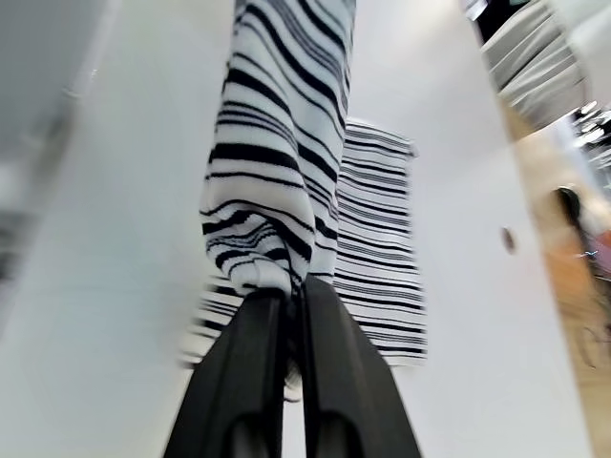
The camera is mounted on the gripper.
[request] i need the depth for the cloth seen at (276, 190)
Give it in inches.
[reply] 4in.
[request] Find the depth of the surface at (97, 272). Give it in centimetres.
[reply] It's roughly 17cm from the lens.
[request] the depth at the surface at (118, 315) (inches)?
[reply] Approximately 6in.
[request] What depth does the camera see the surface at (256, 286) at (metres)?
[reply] Depth: 0.09m.
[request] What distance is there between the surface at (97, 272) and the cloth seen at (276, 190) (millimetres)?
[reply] Straight line: 133mm.
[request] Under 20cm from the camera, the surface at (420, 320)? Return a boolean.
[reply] False
